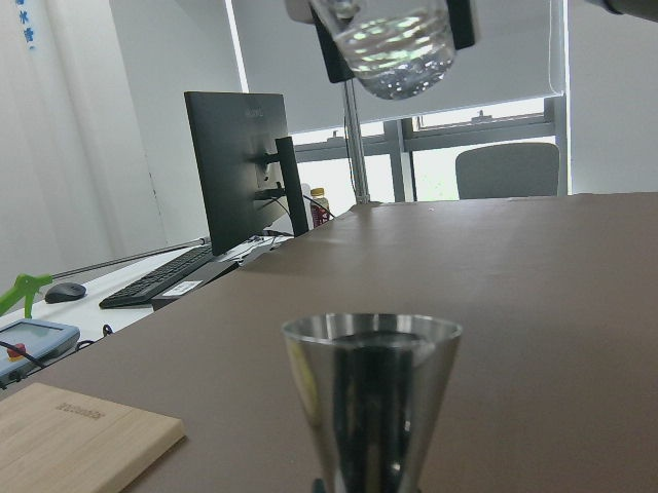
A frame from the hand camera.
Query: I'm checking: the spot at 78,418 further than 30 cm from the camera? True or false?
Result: true
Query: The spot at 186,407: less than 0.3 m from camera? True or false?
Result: false
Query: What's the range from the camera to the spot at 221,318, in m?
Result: 0.709
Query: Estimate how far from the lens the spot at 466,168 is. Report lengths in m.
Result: 2.231
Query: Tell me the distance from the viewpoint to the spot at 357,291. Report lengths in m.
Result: 0.739
